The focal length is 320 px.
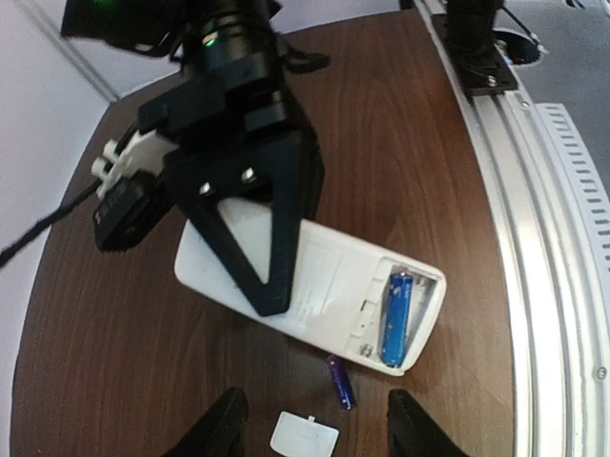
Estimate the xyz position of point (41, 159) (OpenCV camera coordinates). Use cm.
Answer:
(-57.2, -16.6, 49.5)

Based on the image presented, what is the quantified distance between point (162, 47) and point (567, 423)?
36.7 centimetres

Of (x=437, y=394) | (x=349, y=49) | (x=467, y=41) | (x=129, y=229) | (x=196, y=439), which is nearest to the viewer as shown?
(x=196, y=439)

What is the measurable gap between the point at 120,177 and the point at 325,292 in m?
0.130

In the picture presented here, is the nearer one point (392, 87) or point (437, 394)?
point (437, 394)

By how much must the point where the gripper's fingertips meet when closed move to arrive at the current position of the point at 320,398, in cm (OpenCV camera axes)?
(0.5, 7.2, 13.6)

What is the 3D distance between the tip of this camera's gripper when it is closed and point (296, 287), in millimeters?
61

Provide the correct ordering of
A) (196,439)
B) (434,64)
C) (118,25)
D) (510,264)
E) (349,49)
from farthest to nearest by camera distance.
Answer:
(349,49) > (434,64) > (510,264) > (118,25) > (196,439)

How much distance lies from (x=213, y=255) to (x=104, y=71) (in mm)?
779

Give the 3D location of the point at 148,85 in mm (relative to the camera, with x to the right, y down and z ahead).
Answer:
(-371, -344, 601)

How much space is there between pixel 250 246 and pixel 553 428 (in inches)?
9.73

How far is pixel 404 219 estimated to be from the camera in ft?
0.898

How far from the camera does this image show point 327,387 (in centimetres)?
23.2

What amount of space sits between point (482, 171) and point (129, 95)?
28.82 inches

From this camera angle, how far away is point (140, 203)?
6.24 inches

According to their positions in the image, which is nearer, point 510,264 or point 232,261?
point 232,261

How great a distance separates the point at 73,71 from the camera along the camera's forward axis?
0.554 m

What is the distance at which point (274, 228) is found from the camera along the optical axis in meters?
0.135

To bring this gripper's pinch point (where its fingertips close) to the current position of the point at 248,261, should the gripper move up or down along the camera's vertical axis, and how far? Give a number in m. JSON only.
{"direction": "up", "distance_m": 0.042}

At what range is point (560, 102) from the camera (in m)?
0.268

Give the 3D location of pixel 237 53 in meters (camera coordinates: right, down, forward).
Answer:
(-0.037, -0.090, 0.135)

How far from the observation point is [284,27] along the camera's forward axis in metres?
0.502

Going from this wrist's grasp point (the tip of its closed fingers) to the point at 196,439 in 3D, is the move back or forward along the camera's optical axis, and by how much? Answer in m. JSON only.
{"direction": "back", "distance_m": 0.031}

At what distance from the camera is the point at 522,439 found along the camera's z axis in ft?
0.550

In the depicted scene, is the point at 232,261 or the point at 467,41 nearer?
the point at 232,261

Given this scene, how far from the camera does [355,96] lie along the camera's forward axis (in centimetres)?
36.1

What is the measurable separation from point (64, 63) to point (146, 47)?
695 millimetres
